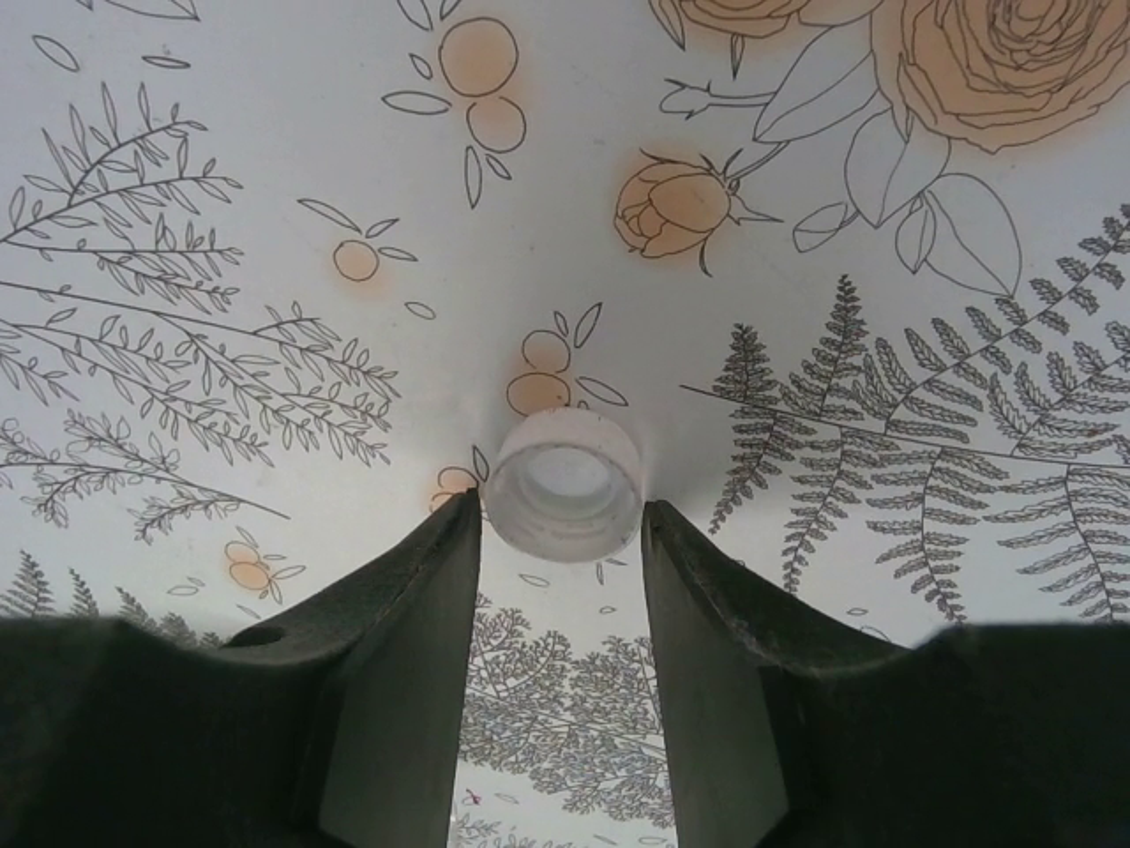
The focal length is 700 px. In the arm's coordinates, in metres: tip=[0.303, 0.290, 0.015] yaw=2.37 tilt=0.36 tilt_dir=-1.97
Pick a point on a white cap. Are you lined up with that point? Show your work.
White cap: pixel (567, 481)
Spot straight below the gripper: (560, 510)
Error right in the image ≈ 0.002 m
Error up in the image ≈ 0.008 m
Image right, in the arm's axes = (cos(yaw), sin(yaw)) = (cos(2.37), sin(2.37)) = (-0.717, 0.697)
Image up, in the arm's axes = (-sin(yaw), cos(yaw)) = (-0.697, -0.717)
Move = error right × image right + error up × image up = 0.002 × (-0.717, 0.697) + 0.008 × (-0.697, -0.717) = (-0.007, -0.004) m
New position = tip + move = (0.303, 0.290) + (-0.007, -0.004) = (0.296, 0.286) m
Distance to move = √((-0.007)² + (-0.004)²) = 0.008 m
Lined up (within 0.02 m)? 0.008 < 0.02, so yes
